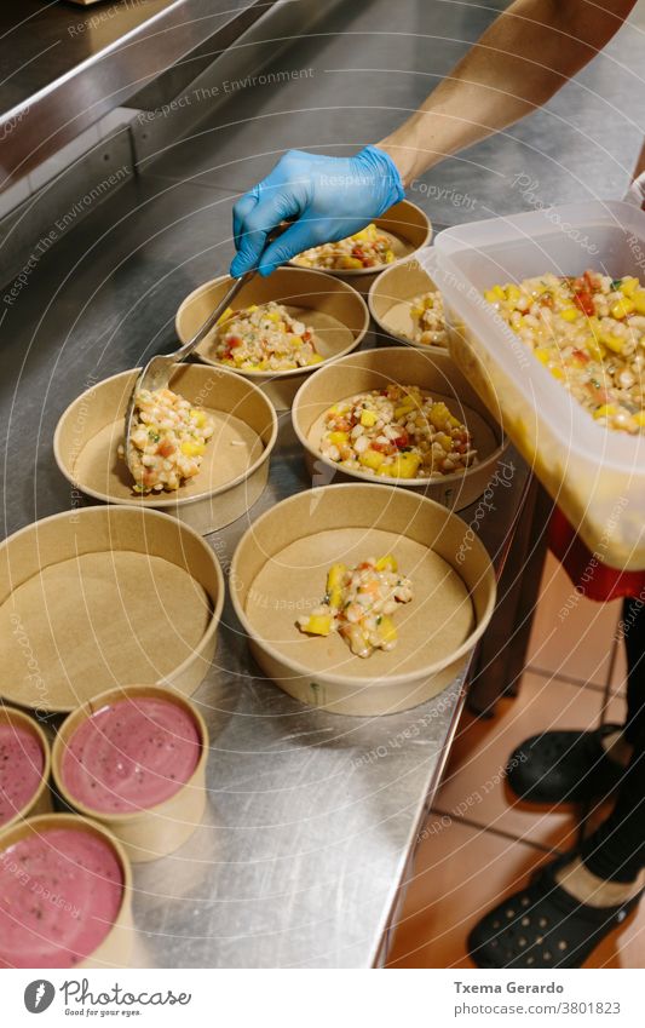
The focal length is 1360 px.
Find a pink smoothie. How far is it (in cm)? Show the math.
Location: (131, 756)
Edge pixels: (64, 785), (196, 725)
Size in the image = √((196 − 64)² + (785 − 725)²) = 145 px
Actual size ≈ 7.7 cm
Depth = focal length × actual size ÷ size in the image = 1360 × 7.7 ÷ 145 = 72.2 cm
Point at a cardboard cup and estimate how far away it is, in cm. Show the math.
Location: (351, 539)
Edge pixels: (230, 583), (491, 609)
Size in the image = √((491 − 230)² + (609 − 583)²) = 262 px
Actual size ≈ 16.1 cm
Depth = focal length × actual size ÷ size in the image = 1360 × 16.1 ÷ 262 = 83.6 cm
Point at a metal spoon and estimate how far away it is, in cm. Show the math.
Location: (168, 360)
Edge pixels: (125, 452), (287, 222)
Size in the image = √((287 − 125)² + (452 − 222)²) = 281 px
Actual size ≈ 19.0 cm
Depth = focal length × actual size ÷ size in the image = 1360 × 19.0 ÷ 281 = 92.0 cm
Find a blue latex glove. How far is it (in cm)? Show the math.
Location: (312, 205)
Edge pixels: (235, 241), (395, 165)
Size in the image = √((395 − 235)² + (241 − 165)²) = 177 px
Actual size ≈ 12.0 cm
Depth = focal length × actual size ÷ size in the image = 1360 × 12.0 ÷ 177 = 92.2 cm
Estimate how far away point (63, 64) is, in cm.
81.6
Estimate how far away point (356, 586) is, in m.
0.818
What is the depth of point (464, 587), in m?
0.840
